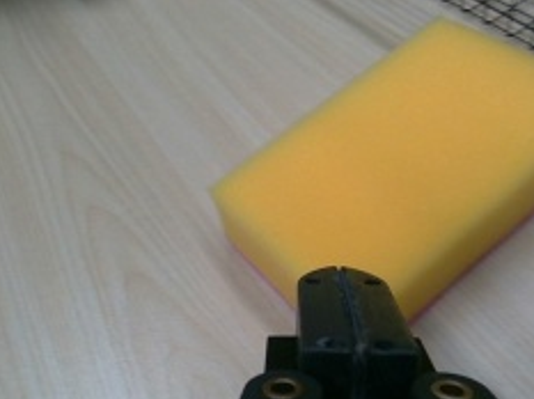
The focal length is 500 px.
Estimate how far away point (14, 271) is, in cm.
20.0
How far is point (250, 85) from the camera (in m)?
0.23
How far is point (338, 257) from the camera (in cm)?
13.9
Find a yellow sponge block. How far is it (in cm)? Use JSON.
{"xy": [397, 182], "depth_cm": 14.7}
